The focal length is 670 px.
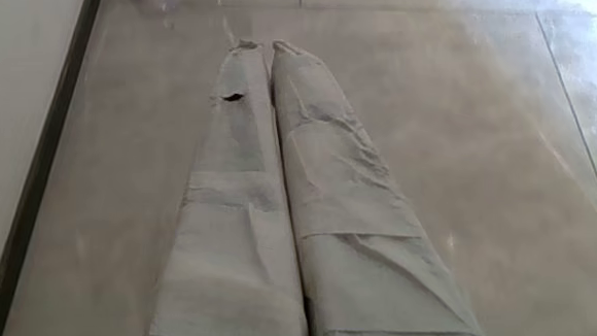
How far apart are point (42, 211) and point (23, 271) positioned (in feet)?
0.294

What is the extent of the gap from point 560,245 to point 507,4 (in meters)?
0.484

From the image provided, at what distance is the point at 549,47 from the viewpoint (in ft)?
3.749

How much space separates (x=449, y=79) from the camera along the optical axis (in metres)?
1.084

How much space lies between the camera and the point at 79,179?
91.7 cm

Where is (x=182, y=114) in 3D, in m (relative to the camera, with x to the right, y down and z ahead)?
(-0.177, -0.080, 1.002)

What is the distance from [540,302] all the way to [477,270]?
0.077 m

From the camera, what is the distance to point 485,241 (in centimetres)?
90.7

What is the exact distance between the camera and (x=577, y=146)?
101.7 centimetres

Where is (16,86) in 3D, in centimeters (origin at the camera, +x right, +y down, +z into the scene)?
(-35.5, -10.1, 80.3)

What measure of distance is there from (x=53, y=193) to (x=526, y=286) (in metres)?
0.619

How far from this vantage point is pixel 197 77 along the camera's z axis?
1051mm

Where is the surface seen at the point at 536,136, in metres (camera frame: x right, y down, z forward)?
(0.339, -0.048, 1.023)

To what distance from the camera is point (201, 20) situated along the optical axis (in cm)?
114.0

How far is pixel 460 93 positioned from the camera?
1067 millimetres

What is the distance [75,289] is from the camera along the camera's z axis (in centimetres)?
81.7
